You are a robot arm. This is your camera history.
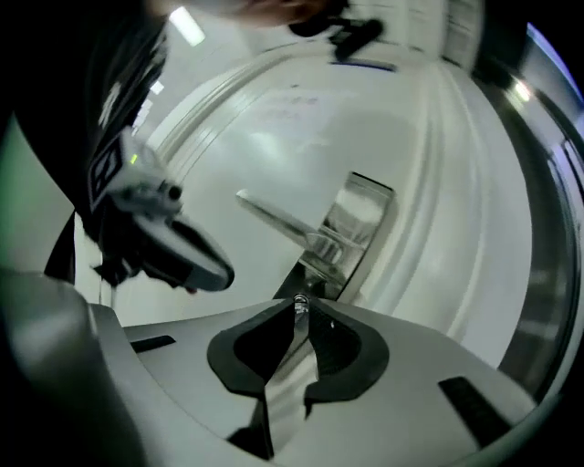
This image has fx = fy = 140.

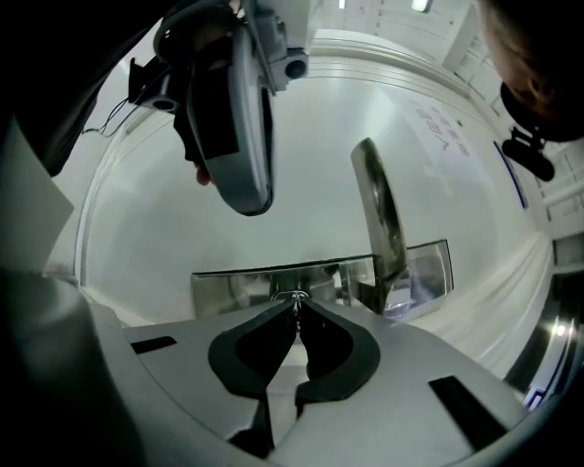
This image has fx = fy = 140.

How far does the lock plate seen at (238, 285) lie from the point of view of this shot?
around 14.6cm
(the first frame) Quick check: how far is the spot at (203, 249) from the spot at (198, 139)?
around 50.6cm
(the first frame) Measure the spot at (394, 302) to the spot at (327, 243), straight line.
around 9.3cm
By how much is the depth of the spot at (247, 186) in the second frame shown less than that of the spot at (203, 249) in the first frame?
6.7cm
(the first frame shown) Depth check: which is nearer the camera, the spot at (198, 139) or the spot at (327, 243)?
the spot at (327, 243)
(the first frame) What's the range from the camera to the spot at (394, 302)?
around 11.1cm
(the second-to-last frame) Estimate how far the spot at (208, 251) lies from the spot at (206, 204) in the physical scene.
around 19.4cm
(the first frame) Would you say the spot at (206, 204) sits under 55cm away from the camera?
yep
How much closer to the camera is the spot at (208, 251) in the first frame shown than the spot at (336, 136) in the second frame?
5.6cm
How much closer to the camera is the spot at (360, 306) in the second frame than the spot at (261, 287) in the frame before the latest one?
7.6cm
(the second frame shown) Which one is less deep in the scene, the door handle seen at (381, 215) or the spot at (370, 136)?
the door handle seen at (381, 215)
